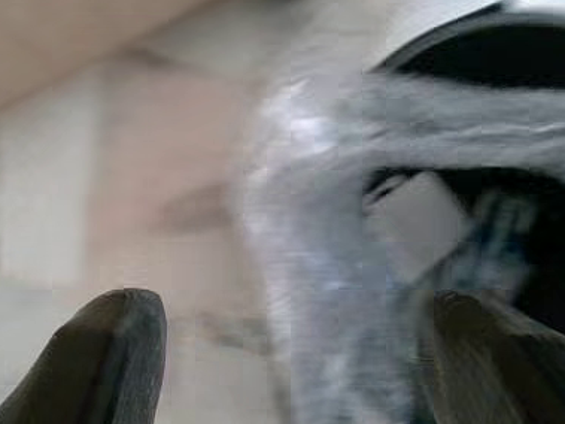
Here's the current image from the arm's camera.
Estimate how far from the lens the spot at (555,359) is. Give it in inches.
2.8
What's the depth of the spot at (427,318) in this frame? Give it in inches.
3.8
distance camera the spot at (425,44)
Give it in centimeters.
39.7
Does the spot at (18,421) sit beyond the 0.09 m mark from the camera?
no
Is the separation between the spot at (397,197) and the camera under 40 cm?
no
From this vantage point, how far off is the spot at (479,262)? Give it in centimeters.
63.3
